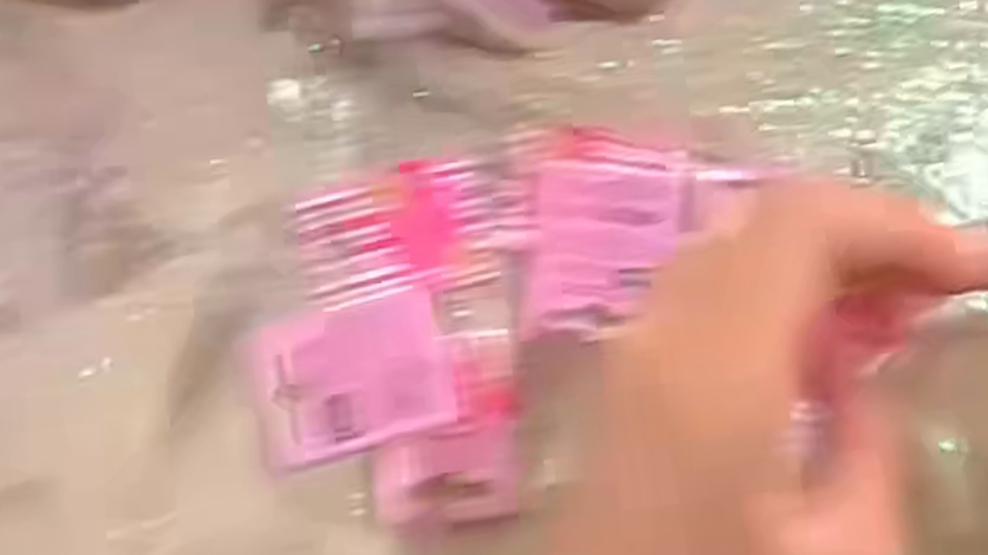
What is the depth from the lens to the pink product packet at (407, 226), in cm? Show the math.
Edge pixels: (295, 226), (493, 226)
Real size across the view ≈ 6.5 cm
Size in pixels = 493 - 295 = 198 px
Focal length ≈ 1130 px
Distance = focal length * real size / size in pixels = 1130 * 6.5 / 198 = 37.1 cm
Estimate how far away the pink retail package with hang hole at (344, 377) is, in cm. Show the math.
Edge pixels: (258, 404), (455, 358)
Real size across the view ≈ 6.4 cm
Size in pixels = sqrt((455 - 258)^2 + (404 - 358)^2) = 202 px
Distance = focal length * real size / size in pixels = 1130 * 6.4 / 202 = 35.8 cm
